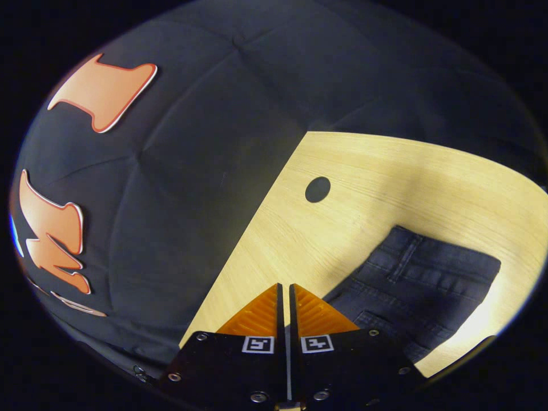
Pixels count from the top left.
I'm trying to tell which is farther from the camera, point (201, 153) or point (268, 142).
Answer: Point (268, 142)
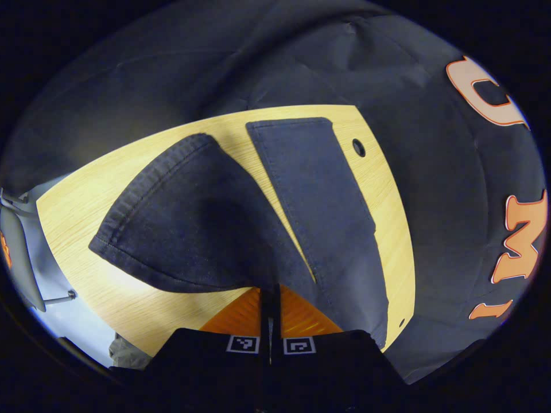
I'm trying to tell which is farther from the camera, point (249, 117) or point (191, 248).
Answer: Point (249, 117)
